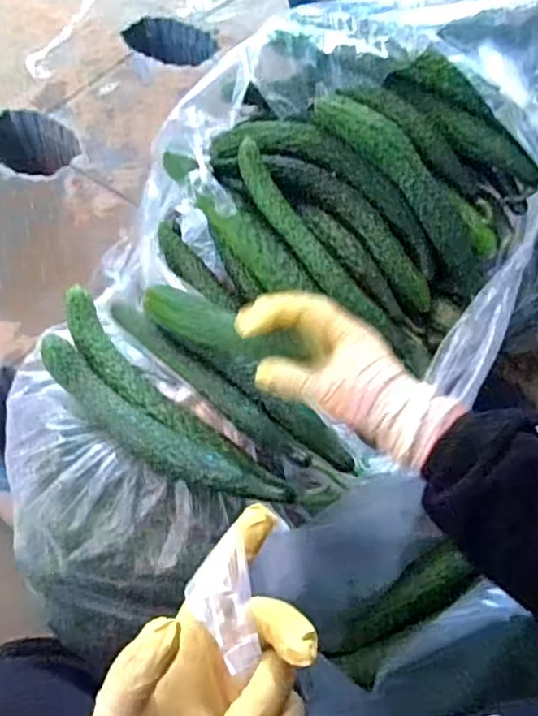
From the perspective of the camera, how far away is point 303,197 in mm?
640

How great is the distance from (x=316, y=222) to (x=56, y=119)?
30.55 inches

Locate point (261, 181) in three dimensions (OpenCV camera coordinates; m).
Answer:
(-0.008, -0.186, 0.604)

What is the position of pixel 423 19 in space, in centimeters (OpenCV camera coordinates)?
(16.1, -35.5, 60.0)

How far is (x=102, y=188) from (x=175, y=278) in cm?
48.1

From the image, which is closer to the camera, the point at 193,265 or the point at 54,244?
the point at 193,265

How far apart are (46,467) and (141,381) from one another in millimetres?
120

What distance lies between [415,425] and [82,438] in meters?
0.312

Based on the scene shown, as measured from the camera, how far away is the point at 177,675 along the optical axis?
0.953 ft

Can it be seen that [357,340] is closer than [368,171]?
Yes

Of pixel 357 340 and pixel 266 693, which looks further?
pixel 357 340

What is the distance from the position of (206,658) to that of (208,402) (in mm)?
288

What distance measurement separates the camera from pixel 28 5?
1.656m

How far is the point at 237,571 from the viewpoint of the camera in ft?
1.051

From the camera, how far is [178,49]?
131.1 centimetres

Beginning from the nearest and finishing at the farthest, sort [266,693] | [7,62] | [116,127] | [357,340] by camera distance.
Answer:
[266,693] < [357,340] < [116,127] < [7,62]

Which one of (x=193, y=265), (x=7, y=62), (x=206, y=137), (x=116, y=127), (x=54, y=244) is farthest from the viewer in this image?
(x=7, y=62)

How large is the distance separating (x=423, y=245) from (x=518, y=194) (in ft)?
0.398

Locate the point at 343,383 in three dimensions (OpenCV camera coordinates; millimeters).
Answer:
(52, 18, 397)

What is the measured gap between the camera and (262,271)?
609 millimetres

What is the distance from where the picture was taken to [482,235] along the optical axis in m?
0.623

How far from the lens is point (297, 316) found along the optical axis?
435 mm

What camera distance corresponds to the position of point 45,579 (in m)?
0.523
